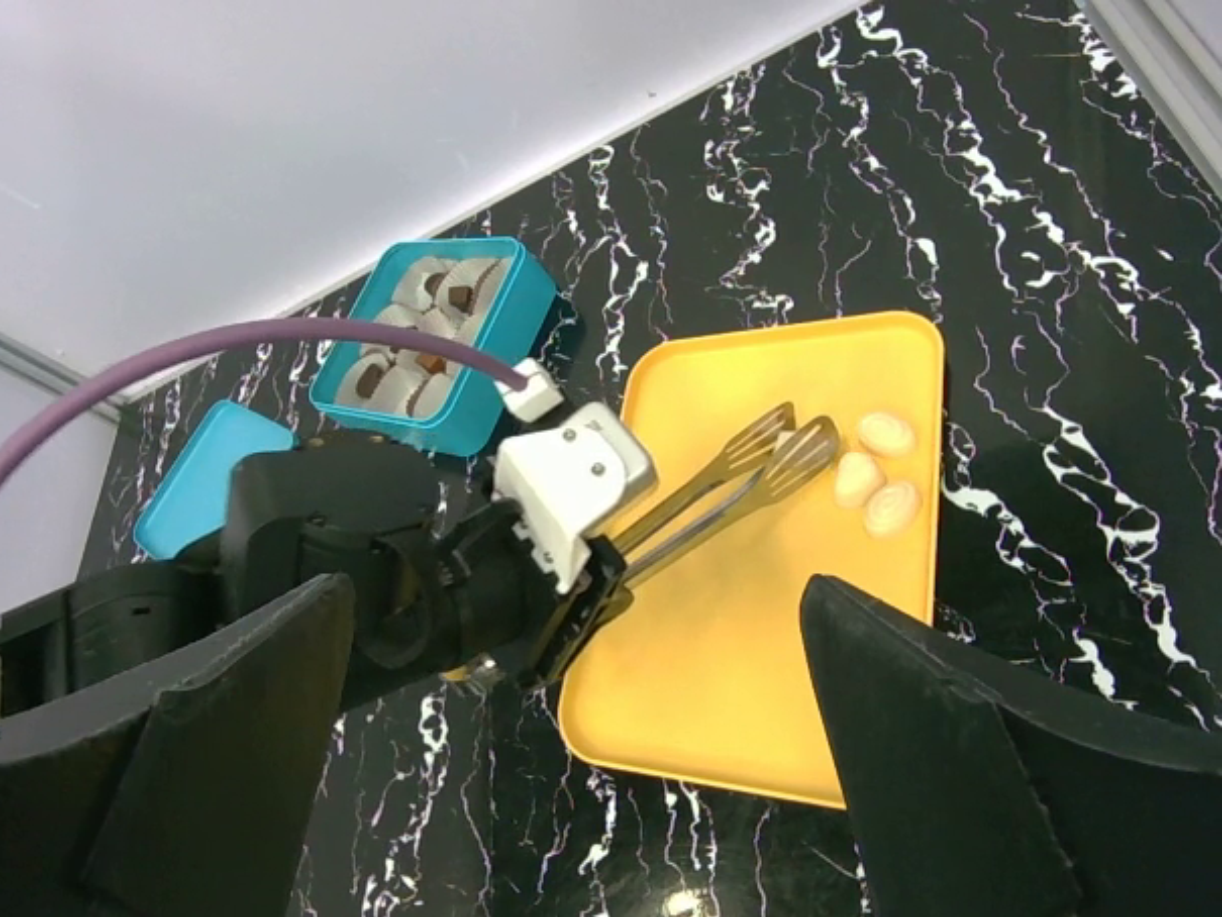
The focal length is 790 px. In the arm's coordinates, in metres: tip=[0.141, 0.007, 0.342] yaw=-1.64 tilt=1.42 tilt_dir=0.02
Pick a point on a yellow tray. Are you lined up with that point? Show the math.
Yellow tray: pixel (778, 647)
Where the gripper would land, going straight down: (912, 812)
Gap right in the image: about -0.057 m
Gap up in the image: about 0.094 m
Image right, in the arm's axes = (cos(yaw), sin(yaw)) = (cos(-1.64), sin(-1.64)) = (-0.069, -0.998)
Image up, in the arm's axes = (-sin(yaw), cos(yaw)) = (0.998, -0.069)
Move = gap right * image right + gap up * image up = -0.057 * (-0.069, -0.998) + 0.094 * (0.998, -0.069) = (0.098, 0.050) m
Goal = tip + move = (0.141, 0.007) + (0.098, 0.050) = (0.239, 0.057) m
Length of the move = sqrt(0.098^2 + 0.050^2) = 0.110 m
Lined up (within 0.02 m)? 0.110 >= 0.02, so no
